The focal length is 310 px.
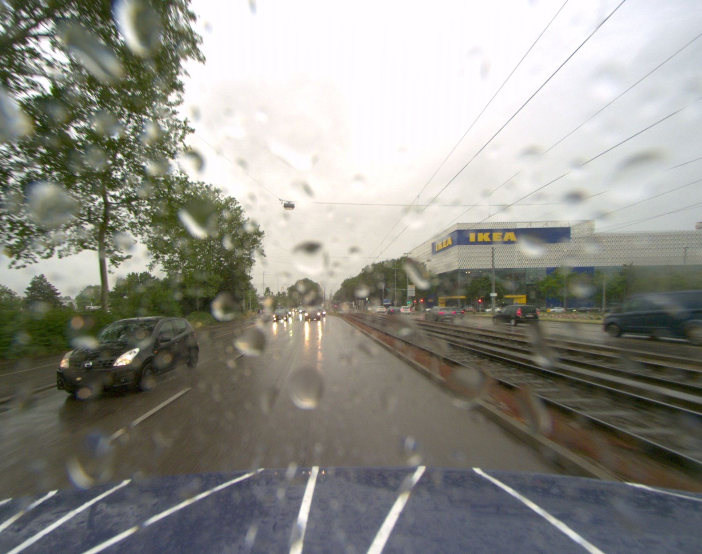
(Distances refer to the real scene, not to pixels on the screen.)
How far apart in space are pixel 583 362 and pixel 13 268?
2427cm

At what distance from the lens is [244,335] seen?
61.6 feet

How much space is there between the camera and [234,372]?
25.6ft

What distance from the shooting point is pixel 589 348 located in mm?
11973

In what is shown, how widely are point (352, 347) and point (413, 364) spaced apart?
437 centimetres

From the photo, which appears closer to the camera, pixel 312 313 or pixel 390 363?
pixel 390 363

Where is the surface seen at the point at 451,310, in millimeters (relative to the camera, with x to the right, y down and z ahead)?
(8809, 3153, 29511)

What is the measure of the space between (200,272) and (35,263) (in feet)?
41.6

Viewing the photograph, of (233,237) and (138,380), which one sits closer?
(138,380)

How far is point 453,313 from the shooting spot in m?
29.4

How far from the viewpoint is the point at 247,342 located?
14.8 metres

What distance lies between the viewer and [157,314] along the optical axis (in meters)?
19.1

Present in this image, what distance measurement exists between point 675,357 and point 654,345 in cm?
345

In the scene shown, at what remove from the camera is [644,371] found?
860cm

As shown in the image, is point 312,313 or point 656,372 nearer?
point 656,372

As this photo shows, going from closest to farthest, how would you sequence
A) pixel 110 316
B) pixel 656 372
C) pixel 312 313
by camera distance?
pixel 656 372, pixel 110 316, pixel 312 313

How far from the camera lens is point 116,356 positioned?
17.2 feet

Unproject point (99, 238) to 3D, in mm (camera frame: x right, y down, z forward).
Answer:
(-13282, -2063, 15388)

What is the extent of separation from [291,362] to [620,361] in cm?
906

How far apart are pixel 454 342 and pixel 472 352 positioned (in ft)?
9.89

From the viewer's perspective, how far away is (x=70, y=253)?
1759 centimetres

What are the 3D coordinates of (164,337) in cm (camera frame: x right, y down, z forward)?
(-455, 145, 703)

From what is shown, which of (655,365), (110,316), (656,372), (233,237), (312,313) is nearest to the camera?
(656,372)
